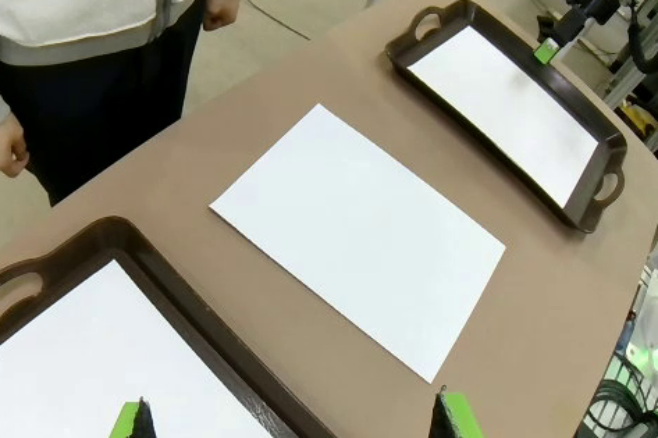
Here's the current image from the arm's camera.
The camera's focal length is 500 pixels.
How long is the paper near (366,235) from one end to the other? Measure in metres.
0.295

